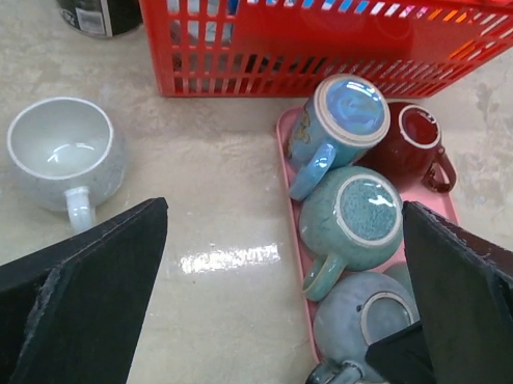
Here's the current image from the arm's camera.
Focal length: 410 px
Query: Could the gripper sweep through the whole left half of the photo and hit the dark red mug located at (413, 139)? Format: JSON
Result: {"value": "no"}
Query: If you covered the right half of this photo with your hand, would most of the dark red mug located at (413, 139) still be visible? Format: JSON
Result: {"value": "no"}
